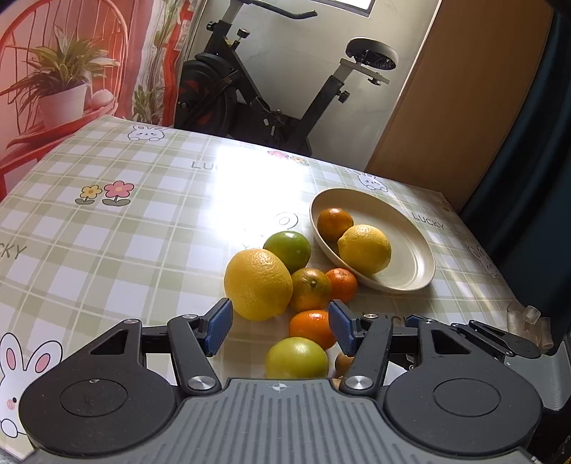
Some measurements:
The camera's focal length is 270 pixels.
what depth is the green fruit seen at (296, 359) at 6.6 inches.
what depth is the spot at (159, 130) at 17.5 inches.
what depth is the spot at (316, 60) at 42.8 inches.
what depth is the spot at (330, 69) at 43.2 inches.
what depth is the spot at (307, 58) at 43.1 inches.
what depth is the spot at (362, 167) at 56.9 inches.
